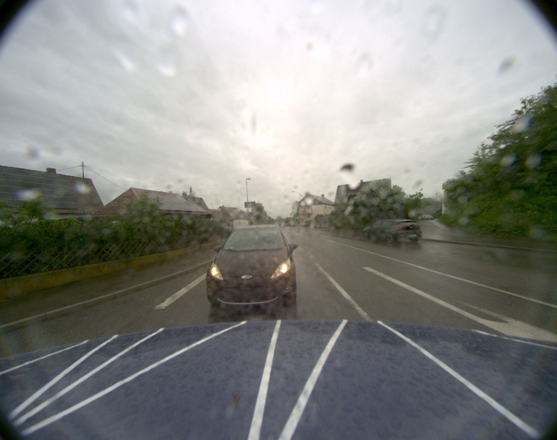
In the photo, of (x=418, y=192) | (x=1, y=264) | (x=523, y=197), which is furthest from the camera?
(x=418, y=192)

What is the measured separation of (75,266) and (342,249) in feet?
35.1

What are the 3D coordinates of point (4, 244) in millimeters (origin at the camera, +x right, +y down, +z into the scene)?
(-6244, 513, 4443)

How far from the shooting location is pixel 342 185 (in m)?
42.2

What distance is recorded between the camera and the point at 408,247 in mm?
10650

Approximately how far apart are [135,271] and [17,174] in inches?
1031

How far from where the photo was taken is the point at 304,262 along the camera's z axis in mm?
7672

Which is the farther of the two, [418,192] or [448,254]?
[418,192]

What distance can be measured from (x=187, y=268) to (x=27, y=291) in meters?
3.63

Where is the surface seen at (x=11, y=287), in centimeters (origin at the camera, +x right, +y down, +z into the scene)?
(-606, 147, 443)

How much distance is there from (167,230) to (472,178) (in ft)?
91.4

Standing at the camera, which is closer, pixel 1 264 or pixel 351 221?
pixel 1 264

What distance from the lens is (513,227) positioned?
35.2ft

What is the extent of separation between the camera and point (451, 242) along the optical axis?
11.1m

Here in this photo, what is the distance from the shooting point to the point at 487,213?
1396cm

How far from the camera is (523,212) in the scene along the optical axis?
1128 centimetres

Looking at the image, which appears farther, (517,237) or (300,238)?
(300,238)

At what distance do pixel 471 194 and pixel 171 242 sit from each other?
29919 millimetres

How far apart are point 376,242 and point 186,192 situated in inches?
1929

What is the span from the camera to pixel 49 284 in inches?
196

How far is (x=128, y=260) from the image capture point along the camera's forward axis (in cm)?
711

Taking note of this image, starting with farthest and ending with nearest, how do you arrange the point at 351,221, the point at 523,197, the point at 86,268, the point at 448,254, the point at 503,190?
the point at 351,221
the point at 503,190
the point at 523,197
the point at 448,254
the point at 86,268

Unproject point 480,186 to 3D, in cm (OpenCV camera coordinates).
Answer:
(1873, -332, 1820)
